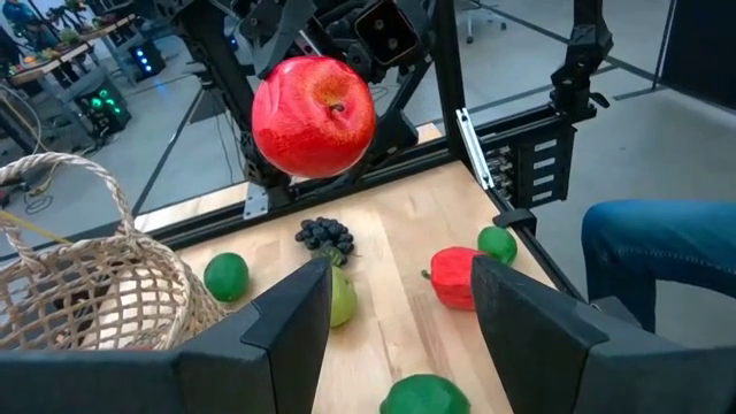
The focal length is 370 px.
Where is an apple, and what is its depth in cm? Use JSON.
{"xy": [313, 115], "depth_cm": 21.9}
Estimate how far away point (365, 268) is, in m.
0.580
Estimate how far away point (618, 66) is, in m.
2.454
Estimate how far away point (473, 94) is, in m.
2.858
